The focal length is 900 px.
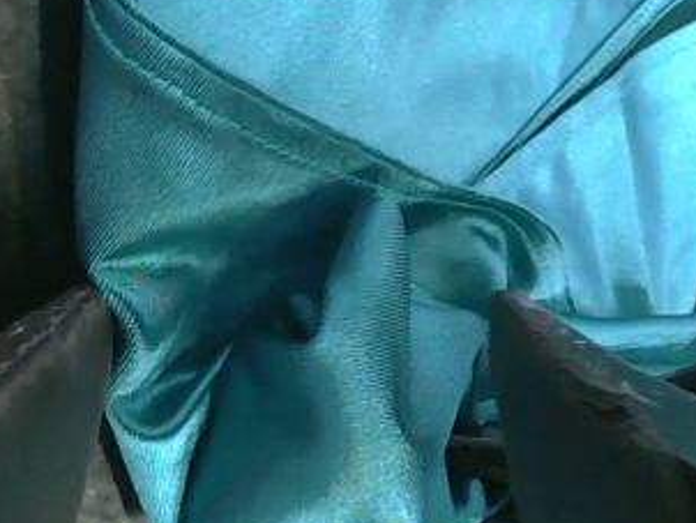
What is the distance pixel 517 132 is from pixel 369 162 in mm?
62

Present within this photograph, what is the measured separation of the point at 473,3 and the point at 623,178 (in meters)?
0.079

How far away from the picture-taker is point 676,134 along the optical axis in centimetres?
25.9

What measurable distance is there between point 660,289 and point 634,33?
77 mm

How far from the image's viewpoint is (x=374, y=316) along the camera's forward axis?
0.496 feet

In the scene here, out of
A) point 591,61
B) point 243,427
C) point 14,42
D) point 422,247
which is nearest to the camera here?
point 14,42

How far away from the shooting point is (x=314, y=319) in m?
0.153

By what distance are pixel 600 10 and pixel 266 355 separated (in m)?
0.136

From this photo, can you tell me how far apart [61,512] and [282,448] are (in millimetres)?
39

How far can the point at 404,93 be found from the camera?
189 millimetres

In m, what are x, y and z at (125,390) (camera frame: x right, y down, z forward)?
(-0.037, 0.021, 0.148)

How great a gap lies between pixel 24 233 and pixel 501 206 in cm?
10.0

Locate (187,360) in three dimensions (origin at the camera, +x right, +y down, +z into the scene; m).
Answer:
(-0.028, 0.017, 0.155)

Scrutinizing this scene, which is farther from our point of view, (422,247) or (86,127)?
(422,247)

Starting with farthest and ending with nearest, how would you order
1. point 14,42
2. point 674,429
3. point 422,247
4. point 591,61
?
point 591,61 → point 422,247 → point 14,42 → point 674,429

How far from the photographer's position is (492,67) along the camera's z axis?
206mm

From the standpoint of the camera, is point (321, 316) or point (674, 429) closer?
point (674, 429)

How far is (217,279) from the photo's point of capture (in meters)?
0.157

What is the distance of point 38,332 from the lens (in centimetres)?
11.8

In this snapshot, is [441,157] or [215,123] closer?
[215,123]

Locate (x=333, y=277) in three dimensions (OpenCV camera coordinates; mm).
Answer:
(-3, 3, 156)

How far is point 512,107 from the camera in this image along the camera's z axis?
0.214 meters

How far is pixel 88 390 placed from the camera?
139 millimetres
